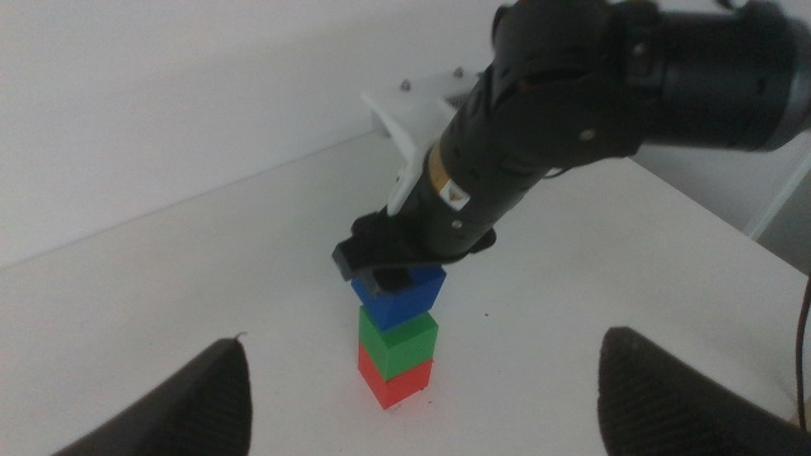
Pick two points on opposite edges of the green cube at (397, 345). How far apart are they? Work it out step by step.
Physical size ≈ 6.3 cm
Edges: (360, 342), (432, 349)
Apparent size = sqrt((432 - 360)^2 + (349 - 342)^2) = 72 px
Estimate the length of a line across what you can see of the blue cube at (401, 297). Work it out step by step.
Physical size ≈ 6.0 cm
Edges: (364, 305), (437, 291)
Apparent size = sqrt((437 - 364)^2 + (305 - 291)^2) = 74 px
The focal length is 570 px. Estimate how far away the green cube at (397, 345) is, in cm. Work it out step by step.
Depth = focal length * physical size / apparent size = 570 * 6.3 / 72 = 49.9 cm
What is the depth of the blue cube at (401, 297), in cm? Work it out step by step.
Depth = focal length * physical size / apparent size = 570 * 6.0 / 74 = 46.2 cm
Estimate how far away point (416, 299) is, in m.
0.443
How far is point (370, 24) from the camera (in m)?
0.711
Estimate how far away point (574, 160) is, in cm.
24.6
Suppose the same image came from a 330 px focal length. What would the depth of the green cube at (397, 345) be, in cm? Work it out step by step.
Depth = focal length * physical size / apparent size = 330 * 6.3 / 72 = 28.9 cm
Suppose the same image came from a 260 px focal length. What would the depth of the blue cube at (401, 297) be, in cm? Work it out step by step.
Depth = focal length * physical size / apparent size = 260 * 6.0 / 74 = 21.1 cm
